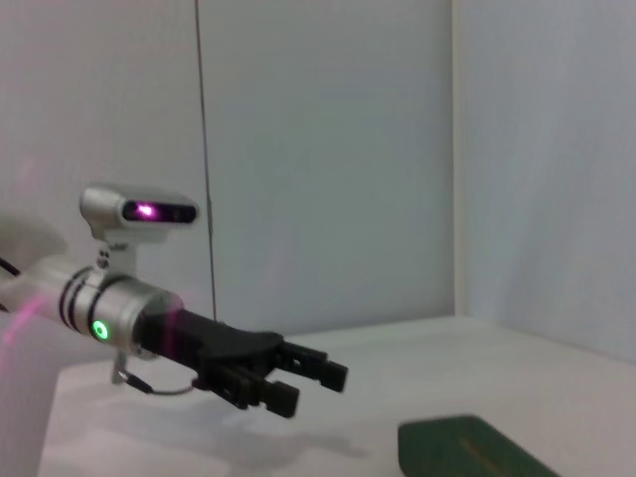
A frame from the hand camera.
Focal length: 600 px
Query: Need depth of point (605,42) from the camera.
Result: About 65.3 centimeters.
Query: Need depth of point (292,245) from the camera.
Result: About 83.6 centimeters.
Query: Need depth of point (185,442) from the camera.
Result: About 49.8 centimeters.
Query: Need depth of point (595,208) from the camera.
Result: About 69.0 centimeters.
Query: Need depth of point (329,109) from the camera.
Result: About 82.6 centimeters.
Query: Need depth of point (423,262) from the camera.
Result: About 92.6 centimeters.
